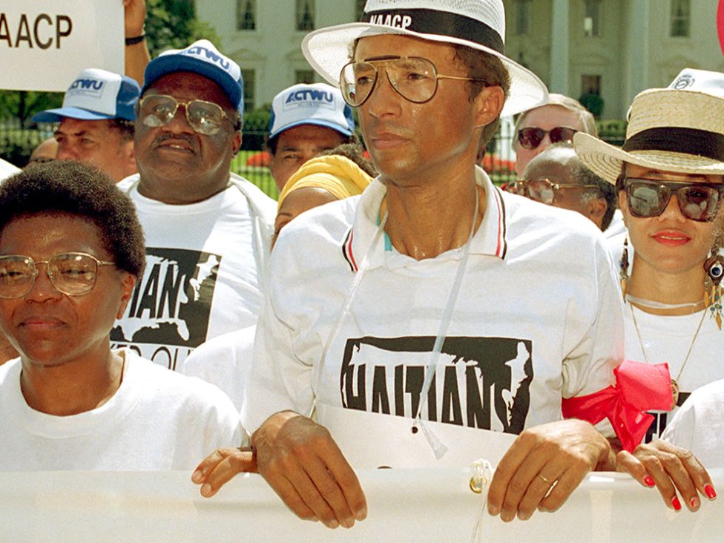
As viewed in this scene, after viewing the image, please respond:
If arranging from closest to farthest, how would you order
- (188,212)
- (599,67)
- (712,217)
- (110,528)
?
(110,528) → (712,217) → (188,212) → (599,67)

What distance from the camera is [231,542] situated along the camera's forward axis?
2.63 meters

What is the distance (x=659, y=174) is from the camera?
3686mm

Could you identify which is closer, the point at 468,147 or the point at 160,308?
the point at 468,147

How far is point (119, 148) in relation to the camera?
5732 millimetres

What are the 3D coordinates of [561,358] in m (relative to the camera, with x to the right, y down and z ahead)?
(0.44, 0.19, 2.75)

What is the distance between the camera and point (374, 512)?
260 centimetres

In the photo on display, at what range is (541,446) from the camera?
7.66ft

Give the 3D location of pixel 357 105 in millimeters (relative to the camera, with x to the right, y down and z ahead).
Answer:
(-9, -374, 2837)

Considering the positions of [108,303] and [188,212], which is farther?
[188,212]

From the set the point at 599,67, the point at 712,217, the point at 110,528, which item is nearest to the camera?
the point at 110,528

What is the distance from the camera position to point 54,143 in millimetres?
7166

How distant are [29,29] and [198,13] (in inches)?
2449

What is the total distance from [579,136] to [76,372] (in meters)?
1.87

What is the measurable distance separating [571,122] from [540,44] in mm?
58374

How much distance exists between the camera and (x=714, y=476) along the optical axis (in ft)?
8.24

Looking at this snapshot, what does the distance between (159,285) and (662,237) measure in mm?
1690

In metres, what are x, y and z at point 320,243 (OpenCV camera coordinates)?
(-0.09, -0.06, 2.85)

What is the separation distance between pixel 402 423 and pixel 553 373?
34cm

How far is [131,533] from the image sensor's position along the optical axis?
8.66 feet

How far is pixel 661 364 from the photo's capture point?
2769mm

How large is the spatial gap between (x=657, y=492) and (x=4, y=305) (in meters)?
1.47
